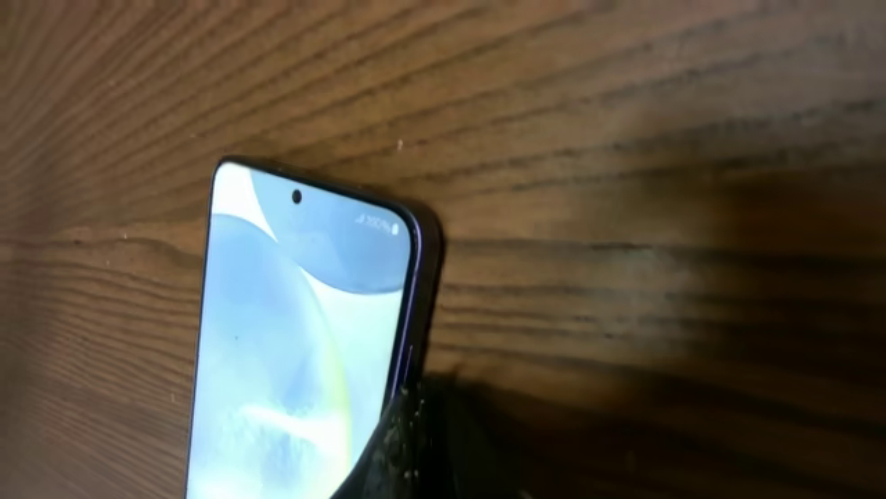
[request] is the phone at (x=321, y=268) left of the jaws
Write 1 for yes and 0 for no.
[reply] 1
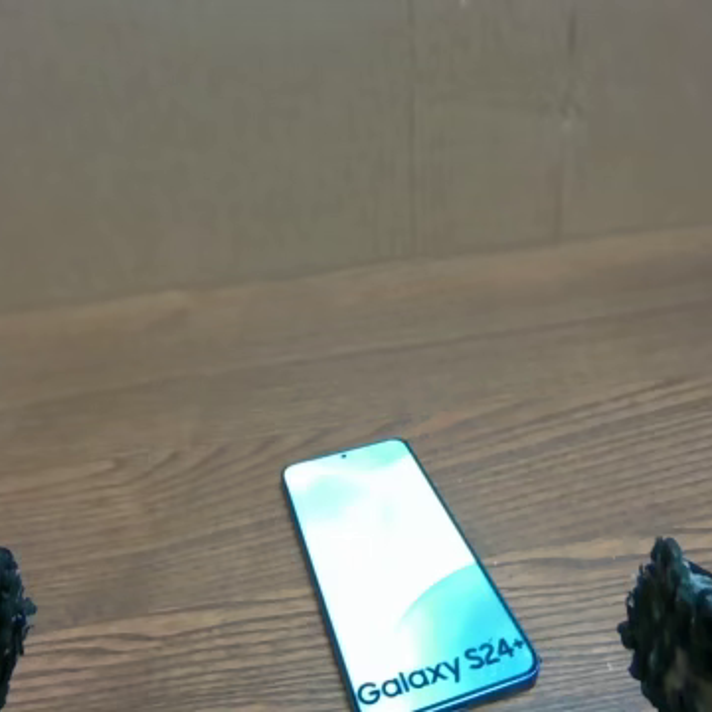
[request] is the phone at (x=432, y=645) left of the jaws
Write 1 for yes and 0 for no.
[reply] 0
